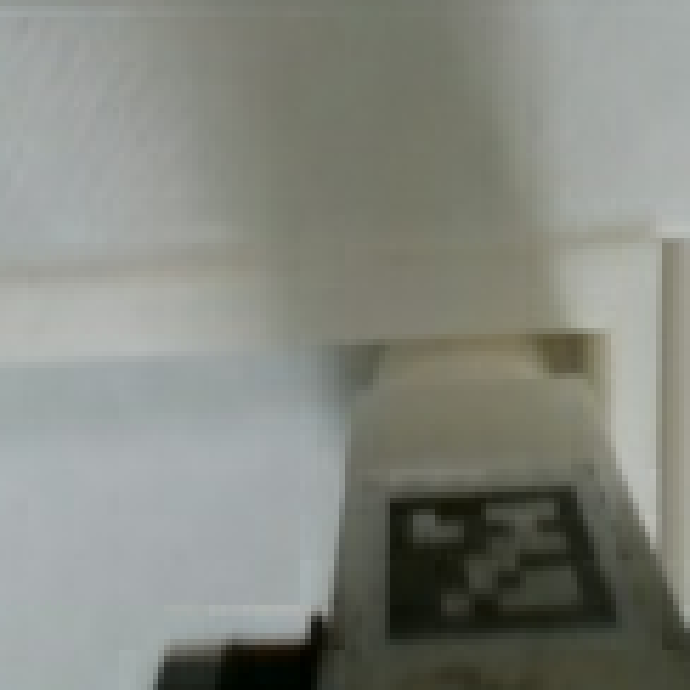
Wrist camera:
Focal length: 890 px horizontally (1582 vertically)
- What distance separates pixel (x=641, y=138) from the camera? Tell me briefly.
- Maybe 11.2 centimeters.
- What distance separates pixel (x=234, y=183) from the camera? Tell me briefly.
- Maybe 11.6 centimeters.
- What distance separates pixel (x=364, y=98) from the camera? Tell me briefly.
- Maybe 11.3 centimeters.
